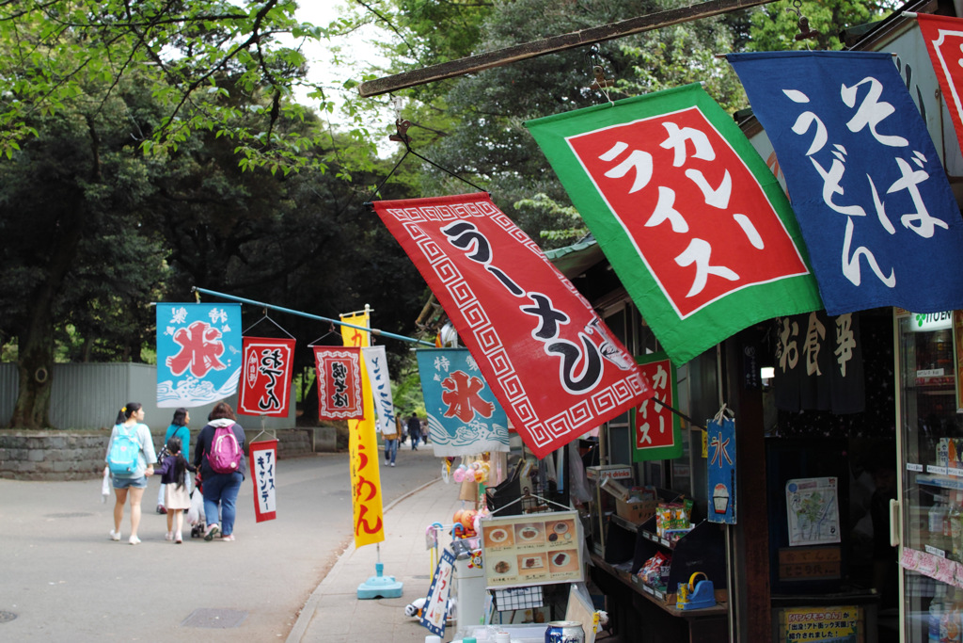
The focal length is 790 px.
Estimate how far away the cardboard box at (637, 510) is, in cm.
682.4
